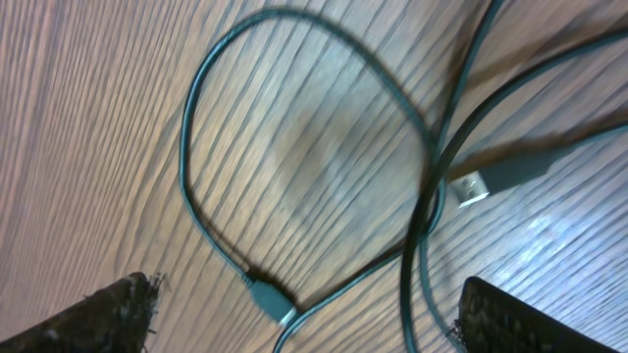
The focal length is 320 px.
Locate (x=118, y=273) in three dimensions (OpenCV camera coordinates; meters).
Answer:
(-0.144, 0.073, 0.236)

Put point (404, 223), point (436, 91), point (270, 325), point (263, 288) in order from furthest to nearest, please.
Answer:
point (270, 325), point (263, 288), point (404, 223), point (436, 91)

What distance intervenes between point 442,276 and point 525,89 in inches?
3.86

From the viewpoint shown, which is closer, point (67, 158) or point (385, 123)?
point (385, 123)

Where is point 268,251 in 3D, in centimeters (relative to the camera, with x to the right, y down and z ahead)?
(-2.6, 4.6, 19.3)

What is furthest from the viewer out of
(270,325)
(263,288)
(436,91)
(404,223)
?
(270,325)

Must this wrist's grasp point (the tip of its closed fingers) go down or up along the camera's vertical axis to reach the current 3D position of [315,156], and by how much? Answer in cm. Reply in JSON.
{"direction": "up", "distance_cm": 4.4}

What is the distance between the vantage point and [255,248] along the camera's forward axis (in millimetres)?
194

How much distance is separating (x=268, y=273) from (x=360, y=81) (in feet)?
0.415

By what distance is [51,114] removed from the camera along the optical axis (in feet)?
0.658

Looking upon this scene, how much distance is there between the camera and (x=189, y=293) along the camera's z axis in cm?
22.3

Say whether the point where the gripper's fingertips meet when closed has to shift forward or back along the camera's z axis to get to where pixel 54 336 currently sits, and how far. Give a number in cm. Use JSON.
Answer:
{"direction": "back", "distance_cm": 3.6}

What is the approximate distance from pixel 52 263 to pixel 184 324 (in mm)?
121

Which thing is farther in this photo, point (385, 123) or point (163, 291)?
point (163, 291)

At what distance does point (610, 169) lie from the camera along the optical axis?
13.1cm

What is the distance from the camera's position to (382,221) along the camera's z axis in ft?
0.544

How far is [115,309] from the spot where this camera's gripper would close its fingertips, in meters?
0.051

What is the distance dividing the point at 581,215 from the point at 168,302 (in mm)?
254

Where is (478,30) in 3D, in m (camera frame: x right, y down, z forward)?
(0.067, -0.058, 0.126)

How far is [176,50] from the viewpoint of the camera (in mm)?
164

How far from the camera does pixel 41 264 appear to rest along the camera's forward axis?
256 millimetres

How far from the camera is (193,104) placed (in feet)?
0.563

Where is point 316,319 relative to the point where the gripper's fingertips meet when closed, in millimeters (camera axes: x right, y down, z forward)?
(3, 56, 106)

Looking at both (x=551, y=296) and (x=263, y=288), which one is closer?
(x=551, y=296)

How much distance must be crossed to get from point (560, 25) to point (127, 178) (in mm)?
236

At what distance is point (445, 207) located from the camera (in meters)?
0.155

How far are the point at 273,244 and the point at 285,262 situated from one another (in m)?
0.013
